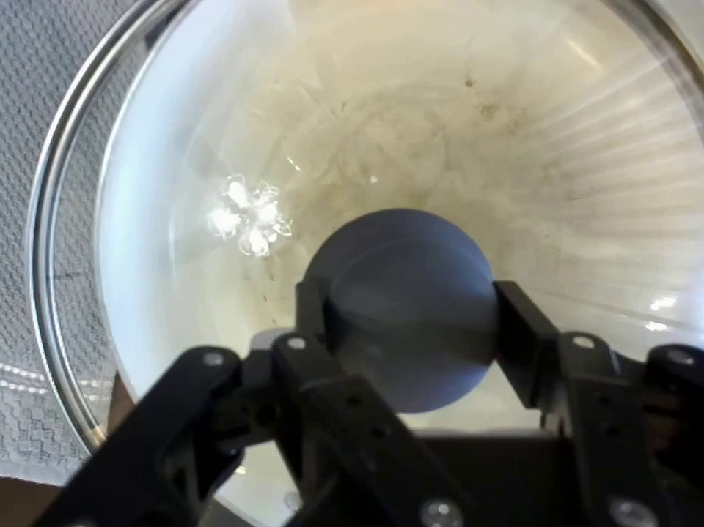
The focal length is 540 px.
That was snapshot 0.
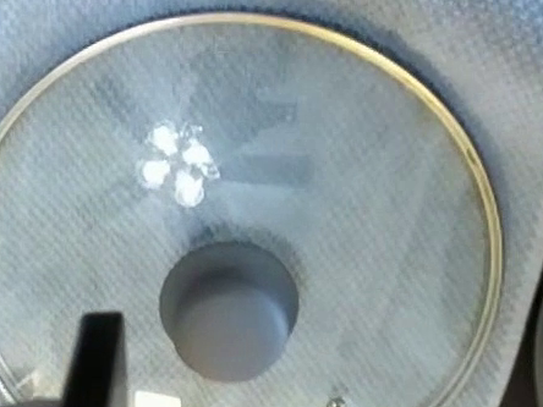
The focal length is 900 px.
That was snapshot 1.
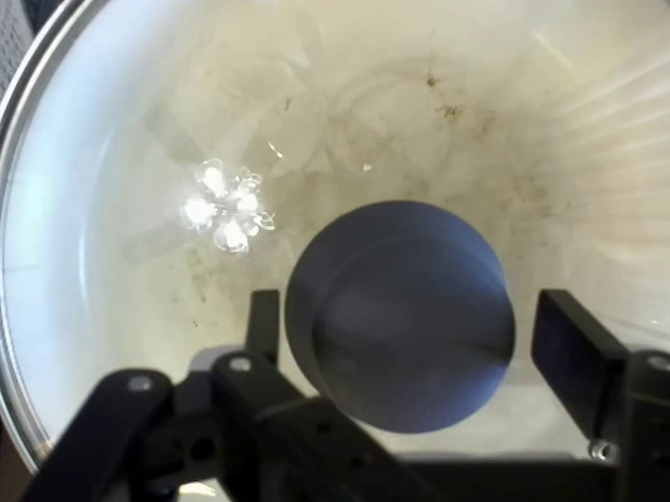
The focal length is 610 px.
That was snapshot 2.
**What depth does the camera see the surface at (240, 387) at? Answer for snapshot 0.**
approximately 115 mm

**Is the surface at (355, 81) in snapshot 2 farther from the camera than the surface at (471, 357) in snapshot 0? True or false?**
true

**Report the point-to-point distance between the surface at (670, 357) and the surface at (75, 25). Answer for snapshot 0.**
approximately 270 mm

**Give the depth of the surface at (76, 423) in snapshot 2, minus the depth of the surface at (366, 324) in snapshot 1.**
-350 mm

